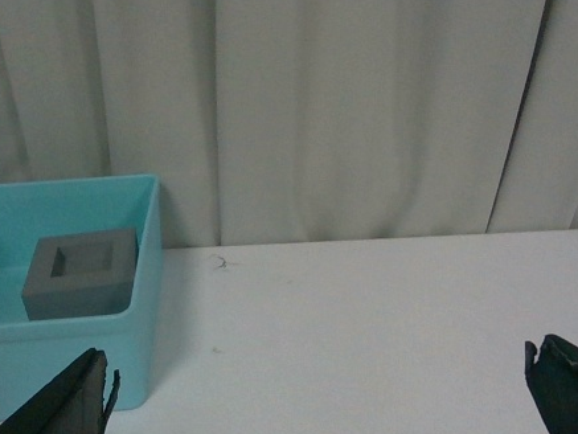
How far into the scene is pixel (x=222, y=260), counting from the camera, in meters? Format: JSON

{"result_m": 0.595}

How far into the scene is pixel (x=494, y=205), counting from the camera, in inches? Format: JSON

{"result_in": 25.1}

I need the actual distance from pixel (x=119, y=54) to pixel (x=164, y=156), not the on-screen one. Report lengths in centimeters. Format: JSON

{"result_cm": 11.4}

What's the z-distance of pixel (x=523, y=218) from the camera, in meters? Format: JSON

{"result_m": 0.650}

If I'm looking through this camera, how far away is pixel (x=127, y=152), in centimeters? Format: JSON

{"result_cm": 54.1}

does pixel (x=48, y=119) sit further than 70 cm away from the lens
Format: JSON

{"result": false}

